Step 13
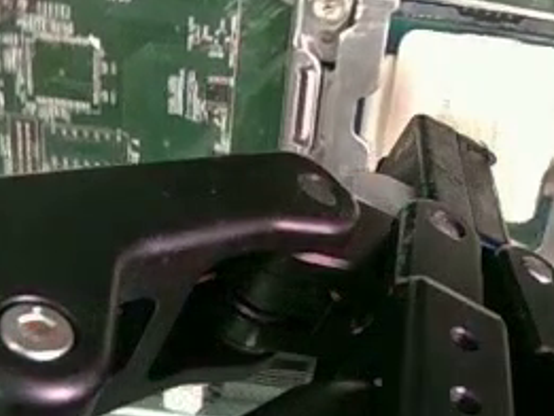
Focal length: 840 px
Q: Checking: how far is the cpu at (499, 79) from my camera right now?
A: 182 mm
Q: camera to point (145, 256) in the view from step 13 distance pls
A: 88 mm
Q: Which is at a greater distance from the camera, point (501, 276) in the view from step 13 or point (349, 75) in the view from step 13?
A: point (349, 75) in the view from step 13
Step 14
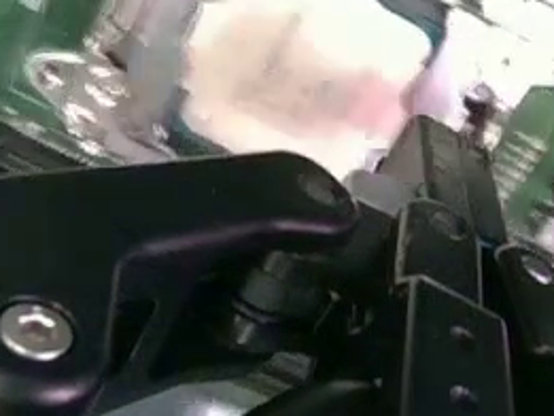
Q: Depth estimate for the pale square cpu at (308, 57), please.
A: 175 mm
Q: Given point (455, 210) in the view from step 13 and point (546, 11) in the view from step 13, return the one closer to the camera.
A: point (455, 210) in the view from step 13
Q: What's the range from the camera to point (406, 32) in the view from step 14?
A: 171 mm
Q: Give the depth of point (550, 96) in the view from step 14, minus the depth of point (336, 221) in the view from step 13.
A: 67 mm
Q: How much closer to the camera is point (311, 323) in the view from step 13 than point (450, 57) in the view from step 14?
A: 59 mm
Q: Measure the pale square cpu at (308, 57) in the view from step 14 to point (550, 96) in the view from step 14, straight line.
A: 55 mm
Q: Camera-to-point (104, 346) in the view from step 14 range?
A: 75 mm
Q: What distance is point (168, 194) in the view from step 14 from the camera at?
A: 98 mm
